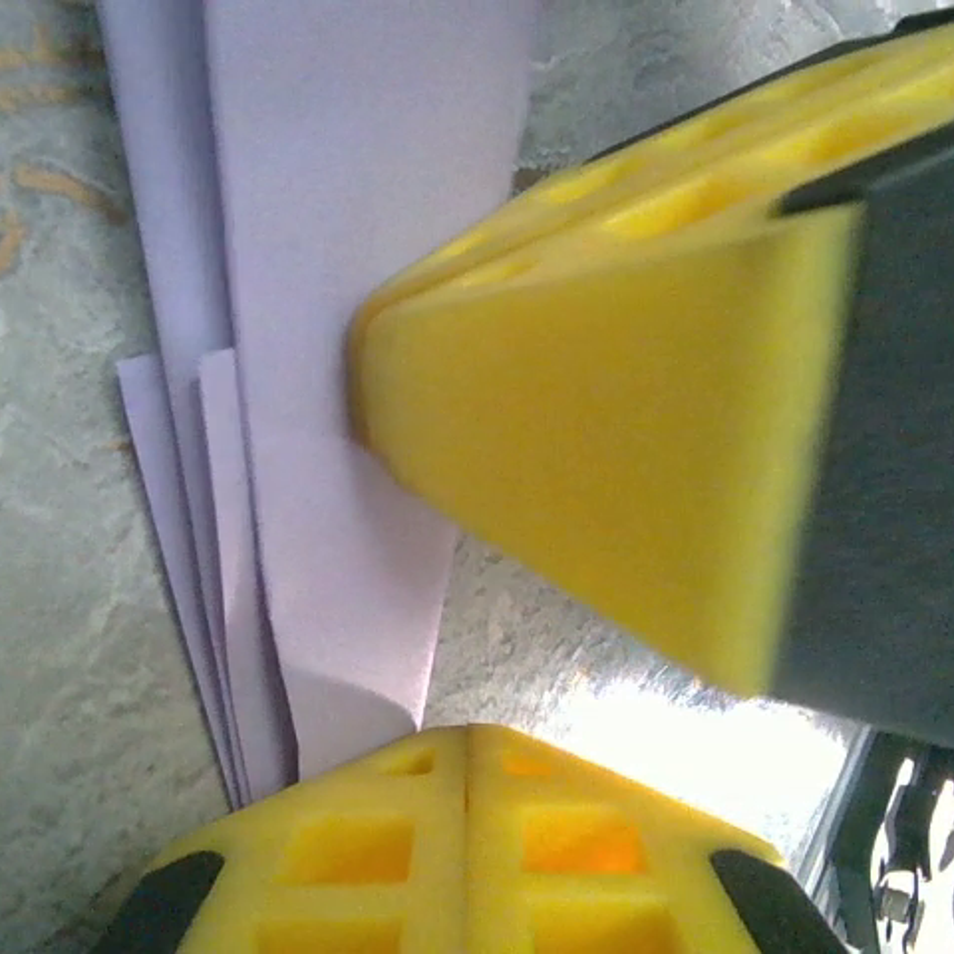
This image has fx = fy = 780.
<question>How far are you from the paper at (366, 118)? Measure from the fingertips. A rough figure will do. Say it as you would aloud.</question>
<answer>Three inches.</answer>
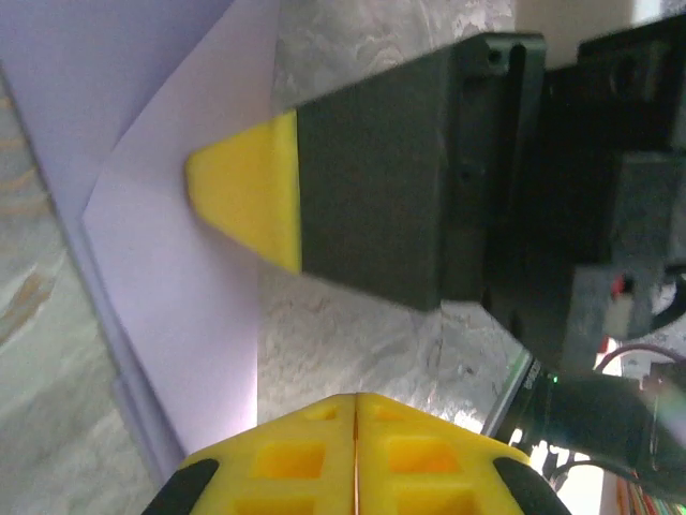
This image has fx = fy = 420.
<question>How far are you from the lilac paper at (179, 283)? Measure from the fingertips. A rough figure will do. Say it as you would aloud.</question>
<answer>Two inches.</answer>
